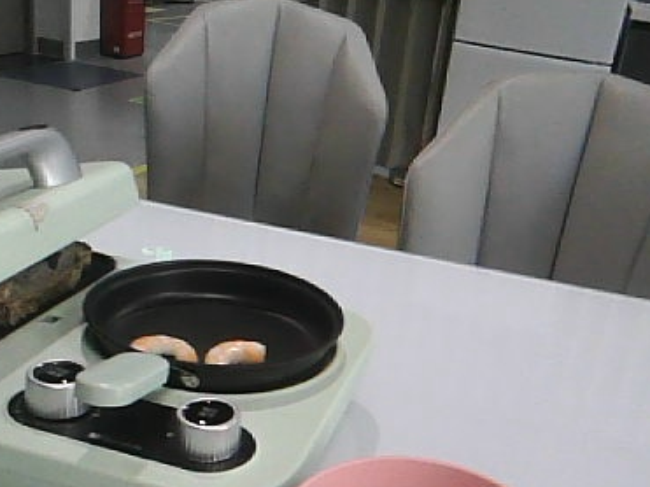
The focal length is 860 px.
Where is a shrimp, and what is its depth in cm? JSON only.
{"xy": [226, 352], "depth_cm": 52.7}
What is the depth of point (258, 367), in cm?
49.0
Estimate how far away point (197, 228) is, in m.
0.921
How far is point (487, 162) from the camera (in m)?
1.318
